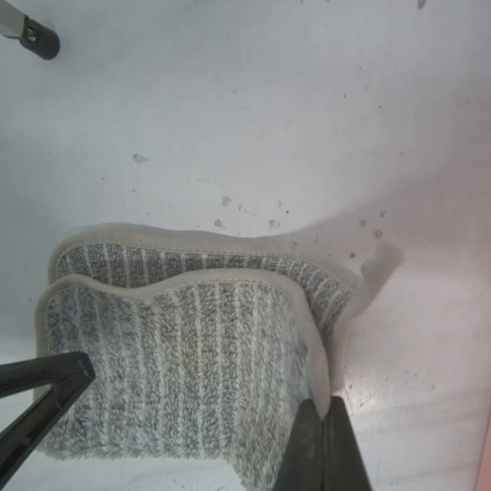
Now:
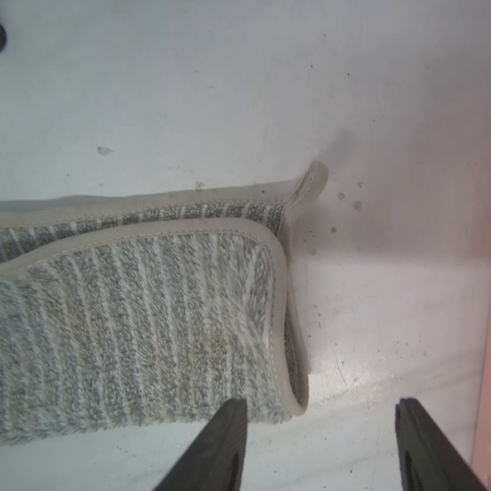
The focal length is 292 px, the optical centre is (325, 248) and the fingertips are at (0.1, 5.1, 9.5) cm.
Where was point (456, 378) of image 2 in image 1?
[464, 415]
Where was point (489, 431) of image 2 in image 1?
out of view
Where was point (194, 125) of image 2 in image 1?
[226, 143]
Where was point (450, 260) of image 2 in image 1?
[466, 296]
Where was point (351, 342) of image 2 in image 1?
[360, 367]
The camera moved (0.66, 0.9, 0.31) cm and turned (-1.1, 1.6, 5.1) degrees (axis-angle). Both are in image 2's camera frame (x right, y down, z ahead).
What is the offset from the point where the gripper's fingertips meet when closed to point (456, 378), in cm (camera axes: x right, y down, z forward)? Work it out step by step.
In image 1: (464, 415)
Lens distortion: small, but non-square pixels can throw off triangulation
Depth ≈ 17.3 cm
Right of the camera ≈ 7.8 cm
Down from the camera ≈ 7.2 cm
Offset = (right, down, depth) - fingertips = (7.8, 7.2, 17.3) - (0.1, 5.1, 9.5) = (7.7, 2.1, 7.8) cm
Between the fingers? no
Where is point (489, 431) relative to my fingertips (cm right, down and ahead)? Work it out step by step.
In image 1: out of view, so can't triangulate
Depth ≈ 16.3 cm
Right of the camera ≈ 9.2 cm
Down from the camera ≈ 9.6 cm
Offset = (right, down, depth) - fingertips = (9.2, 9.6, 16.3) - (0.1, 5.1, 9.5) = (9.1, 4.5, 6.8) cm
Between the fingers? no
